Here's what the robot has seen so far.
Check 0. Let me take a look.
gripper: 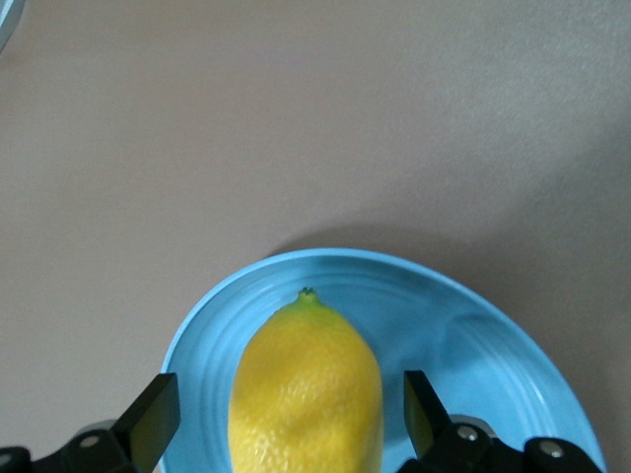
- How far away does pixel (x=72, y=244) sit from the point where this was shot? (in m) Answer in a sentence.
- Its depth is about 0.233m.
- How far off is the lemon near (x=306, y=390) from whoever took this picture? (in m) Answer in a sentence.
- The depth is 0.126m.
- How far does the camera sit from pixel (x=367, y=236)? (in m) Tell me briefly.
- Roughly 0.175m.
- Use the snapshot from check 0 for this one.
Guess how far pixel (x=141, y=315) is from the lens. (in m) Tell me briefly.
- About 0.221m from the camera.
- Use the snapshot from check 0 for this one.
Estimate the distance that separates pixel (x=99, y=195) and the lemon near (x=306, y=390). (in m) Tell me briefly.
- Around 0.175m.
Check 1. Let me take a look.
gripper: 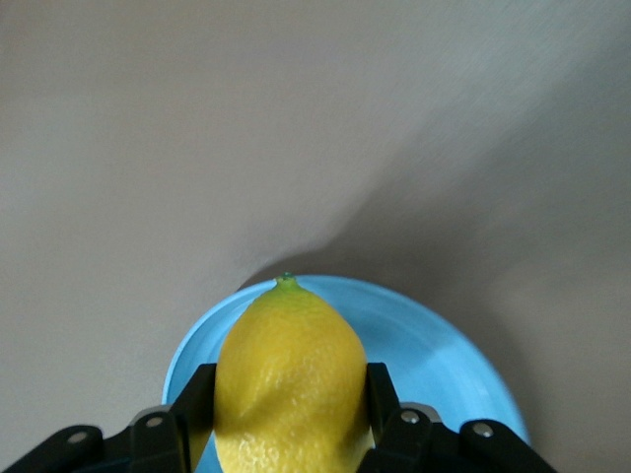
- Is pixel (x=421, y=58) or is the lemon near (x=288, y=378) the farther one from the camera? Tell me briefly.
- Pixel (x=421, y=58), I'd say.
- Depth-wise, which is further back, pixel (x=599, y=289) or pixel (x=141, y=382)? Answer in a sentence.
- Pixel (x=141, y=382) is more distant.
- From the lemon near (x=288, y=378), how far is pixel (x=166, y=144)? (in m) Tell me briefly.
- Just about 0.157m.
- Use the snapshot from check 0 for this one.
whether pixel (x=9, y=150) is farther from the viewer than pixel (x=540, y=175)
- yes
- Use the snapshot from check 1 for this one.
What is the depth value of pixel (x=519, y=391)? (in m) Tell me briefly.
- About 0.200m.
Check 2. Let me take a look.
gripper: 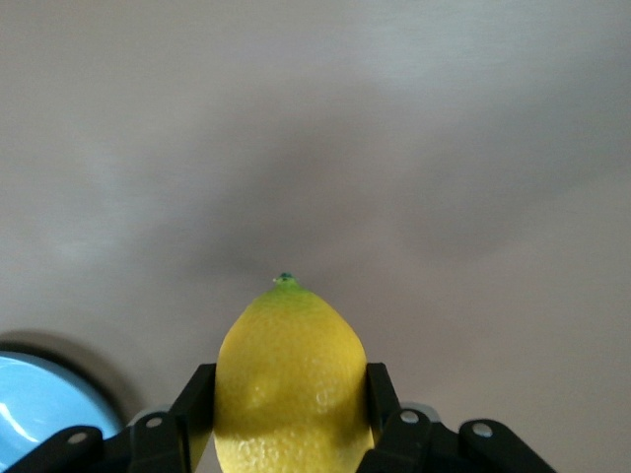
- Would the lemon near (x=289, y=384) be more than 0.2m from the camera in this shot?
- no
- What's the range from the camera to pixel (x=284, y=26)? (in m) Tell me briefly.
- Roughly 0.237m from the viewpoint.
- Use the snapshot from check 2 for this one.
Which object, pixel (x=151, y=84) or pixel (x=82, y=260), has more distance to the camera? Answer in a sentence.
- That's pixel (x=82, y=260).
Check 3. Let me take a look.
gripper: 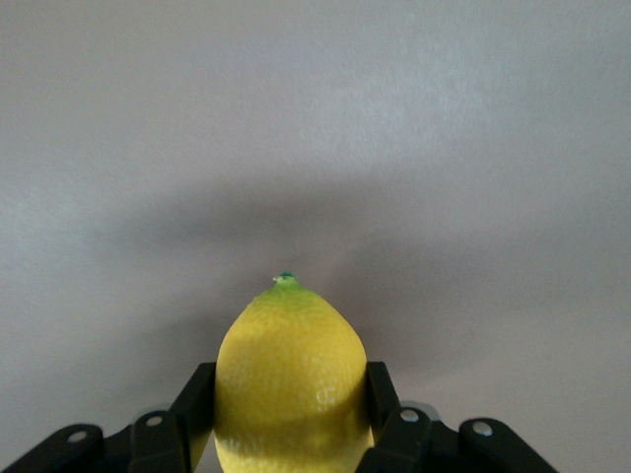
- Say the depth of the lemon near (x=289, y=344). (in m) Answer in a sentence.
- It's roughly 0.124m from the lens.
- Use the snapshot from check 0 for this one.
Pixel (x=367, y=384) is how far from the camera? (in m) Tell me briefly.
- About 0.135m.
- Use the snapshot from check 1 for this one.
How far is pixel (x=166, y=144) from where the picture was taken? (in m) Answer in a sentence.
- It's roughly 0.220m from the lens.
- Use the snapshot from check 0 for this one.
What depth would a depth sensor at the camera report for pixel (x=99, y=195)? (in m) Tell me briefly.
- Somewhere near 0.223m.
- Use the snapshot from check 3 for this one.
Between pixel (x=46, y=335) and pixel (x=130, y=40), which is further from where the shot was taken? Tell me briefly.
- Pixel (x=46, y=335), I'd say.
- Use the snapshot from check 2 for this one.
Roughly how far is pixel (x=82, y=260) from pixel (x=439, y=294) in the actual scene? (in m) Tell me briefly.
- Roughly 0.288m.
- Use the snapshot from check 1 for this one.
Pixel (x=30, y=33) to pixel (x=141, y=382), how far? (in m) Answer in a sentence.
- I get 0.227m.
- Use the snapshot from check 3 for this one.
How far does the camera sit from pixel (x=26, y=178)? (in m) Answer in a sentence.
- I'd say 0.194m.
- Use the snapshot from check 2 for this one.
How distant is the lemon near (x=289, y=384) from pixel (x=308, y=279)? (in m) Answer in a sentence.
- They're about 0.183m apart.
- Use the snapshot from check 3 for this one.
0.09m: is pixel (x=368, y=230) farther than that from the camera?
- yes
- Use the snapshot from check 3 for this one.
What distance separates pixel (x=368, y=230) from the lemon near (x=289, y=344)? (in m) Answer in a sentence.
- It's about 0.086m.
